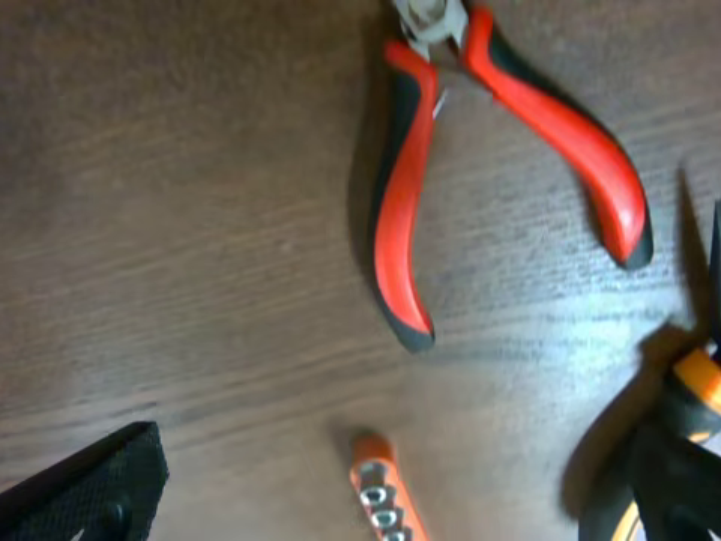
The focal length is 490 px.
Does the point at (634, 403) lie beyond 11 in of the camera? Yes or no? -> No.
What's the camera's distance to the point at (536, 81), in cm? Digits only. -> 11.1
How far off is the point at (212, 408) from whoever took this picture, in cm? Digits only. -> 16.9
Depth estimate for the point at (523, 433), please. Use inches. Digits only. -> 7.0
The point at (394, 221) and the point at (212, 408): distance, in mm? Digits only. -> 95
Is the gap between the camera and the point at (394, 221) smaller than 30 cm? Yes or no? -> Yes.
